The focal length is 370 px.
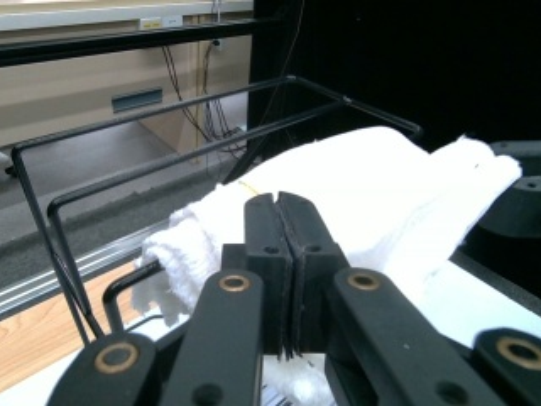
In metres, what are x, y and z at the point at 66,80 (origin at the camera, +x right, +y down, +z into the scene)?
(-0.685, -0.413, 1.165)

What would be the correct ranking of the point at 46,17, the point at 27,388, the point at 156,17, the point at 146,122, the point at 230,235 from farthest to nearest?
the point at 146,122 → the point at 156,17 → the point at 46,17 → the point at 27,388 → the point at 230,235

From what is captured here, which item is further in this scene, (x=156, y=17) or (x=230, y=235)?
(x=156, y=17)

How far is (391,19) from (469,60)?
0.294 metres

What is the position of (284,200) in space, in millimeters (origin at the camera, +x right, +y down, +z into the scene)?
(4, -1, 101)

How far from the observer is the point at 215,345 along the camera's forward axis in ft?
0.173

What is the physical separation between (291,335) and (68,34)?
1.288m

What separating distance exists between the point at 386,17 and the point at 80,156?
1.420m

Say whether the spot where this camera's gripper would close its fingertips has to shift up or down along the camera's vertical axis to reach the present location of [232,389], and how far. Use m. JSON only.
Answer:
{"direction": "down", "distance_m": 0.017}

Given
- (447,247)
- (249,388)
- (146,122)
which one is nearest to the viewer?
(249,388)

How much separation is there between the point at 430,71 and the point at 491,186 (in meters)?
1.203

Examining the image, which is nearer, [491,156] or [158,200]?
[491,156]

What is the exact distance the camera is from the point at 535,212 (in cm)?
13.7

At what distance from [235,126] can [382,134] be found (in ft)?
5.987

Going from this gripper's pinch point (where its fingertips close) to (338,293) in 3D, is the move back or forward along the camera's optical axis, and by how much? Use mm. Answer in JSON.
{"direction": "back", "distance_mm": 46}

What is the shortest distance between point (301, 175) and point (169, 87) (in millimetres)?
1458

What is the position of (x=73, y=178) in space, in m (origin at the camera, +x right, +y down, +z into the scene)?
(-0.872, -0.108, 1.540)

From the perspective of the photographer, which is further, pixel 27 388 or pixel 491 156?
pixel 27 388

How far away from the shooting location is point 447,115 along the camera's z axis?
1192 millimetres

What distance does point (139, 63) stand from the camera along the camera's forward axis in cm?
131.6

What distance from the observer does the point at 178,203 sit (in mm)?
1542

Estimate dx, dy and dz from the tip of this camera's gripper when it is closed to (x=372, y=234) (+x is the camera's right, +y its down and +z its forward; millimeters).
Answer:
(35, 4, 17)

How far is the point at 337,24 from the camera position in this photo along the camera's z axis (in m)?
1.360

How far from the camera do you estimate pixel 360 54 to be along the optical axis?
136.8 centimetres

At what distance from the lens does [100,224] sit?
53.87 inches

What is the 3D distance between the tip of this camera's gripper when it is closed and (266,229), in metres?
0.027

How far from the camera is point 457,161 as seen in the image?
0.481 ft
